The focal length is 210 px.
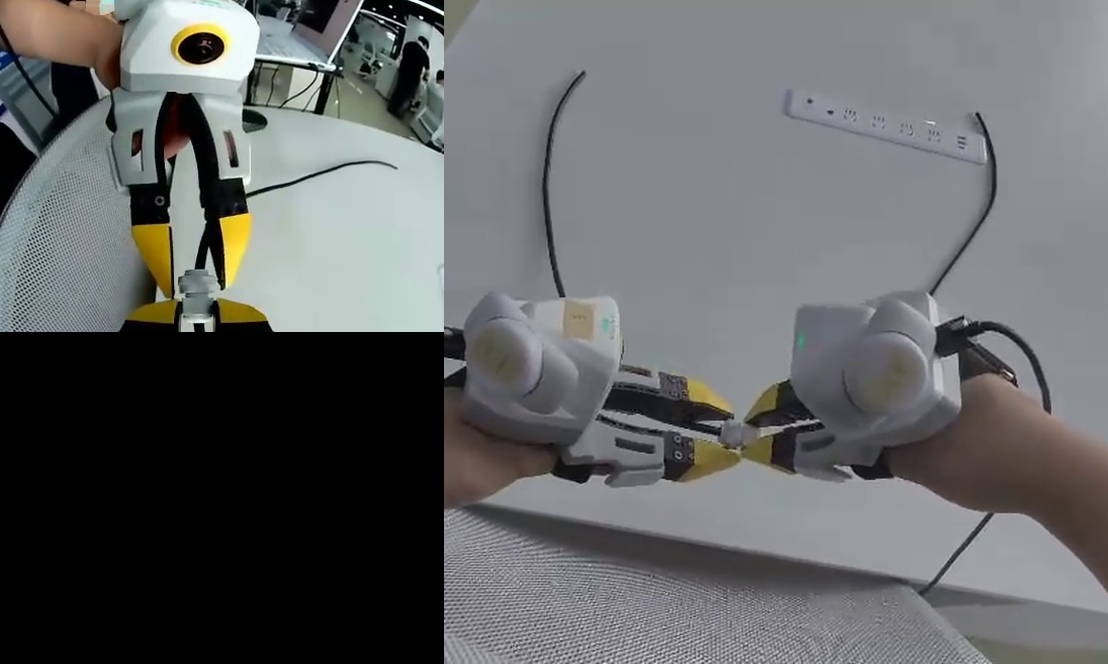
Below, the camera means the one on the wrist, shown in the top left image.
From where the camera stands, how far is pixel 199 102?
0.133 metres

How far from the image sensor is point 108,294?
0.187 metres

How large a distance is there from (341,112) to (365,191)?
7.354 ft

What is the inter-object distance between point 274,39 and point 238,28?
579 mm

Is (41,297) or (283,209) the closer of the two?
(41,297)

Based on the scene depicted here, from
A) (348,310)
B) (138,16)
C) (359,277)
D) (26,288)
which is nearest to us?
(138,16)

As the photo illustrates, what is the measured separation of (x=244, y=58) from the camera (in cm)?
10.6

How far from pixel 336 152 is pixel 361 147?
0.111m

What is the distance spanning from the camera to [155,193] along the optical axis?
107 millimetres

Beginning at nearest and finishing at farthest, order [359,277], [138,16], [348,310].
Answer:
[138,16]
[348,310]
[359,277]

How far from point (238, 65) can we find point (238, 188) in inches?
2.80

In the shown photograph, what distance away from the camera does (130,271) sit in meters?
0.231

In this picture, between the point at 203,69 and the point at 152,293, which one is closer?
the point at 203,69

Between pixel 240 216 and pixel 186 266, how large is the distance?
0.165 meters

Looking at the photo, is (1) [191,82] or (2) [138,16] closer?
(2) [138,16]

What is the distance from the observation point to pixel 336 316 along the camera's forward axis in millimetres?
203

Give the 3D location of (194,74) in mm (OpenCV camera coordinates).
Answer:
(-13, -50, 109)

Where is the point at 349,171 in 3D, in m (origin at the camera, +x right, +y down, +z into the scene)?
(0.269, 0.003, 0.394)

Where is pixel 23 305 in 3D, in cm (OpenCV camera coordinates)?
(-16.3, 11.1, 9.0)

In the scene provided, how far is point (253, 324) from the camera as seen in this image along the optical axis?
72 mm

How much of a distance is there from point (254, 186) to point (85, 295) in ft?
0.942

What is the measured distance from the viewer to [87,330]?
13.6cm

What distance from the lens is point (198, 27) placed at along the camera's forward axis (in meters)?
0.079
